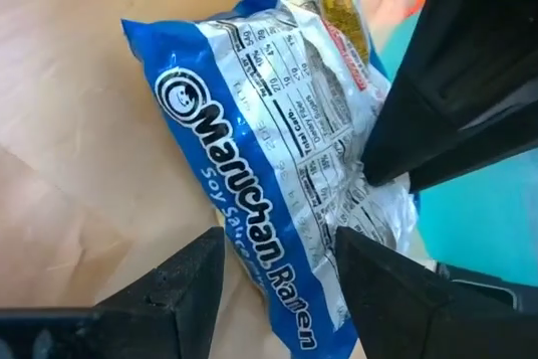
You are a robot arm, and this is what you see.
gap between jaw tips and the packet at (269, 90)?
4.9 cm
